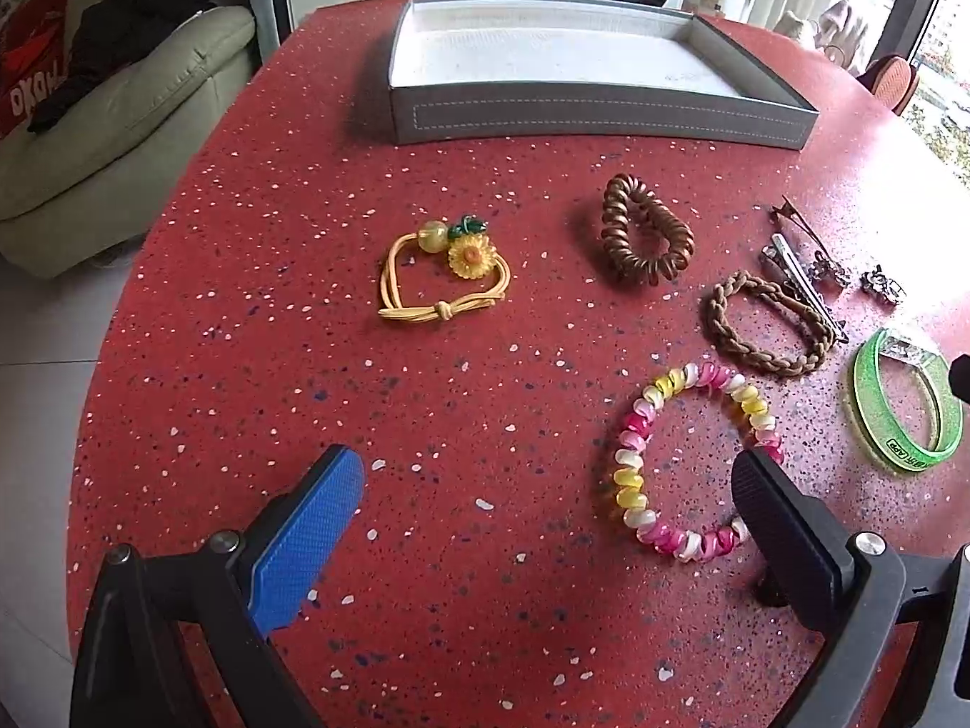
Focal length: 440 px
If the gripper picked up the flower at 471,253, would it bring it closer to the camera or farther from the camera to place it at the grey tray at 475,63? farther
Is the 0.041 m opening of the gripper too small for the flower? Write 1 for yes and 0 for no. 0
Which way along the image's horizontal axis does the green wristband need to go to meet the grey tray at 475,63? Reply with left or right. left
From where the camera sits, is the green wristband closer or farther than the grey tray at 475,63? closer
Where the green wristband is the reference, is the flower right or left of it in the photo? left
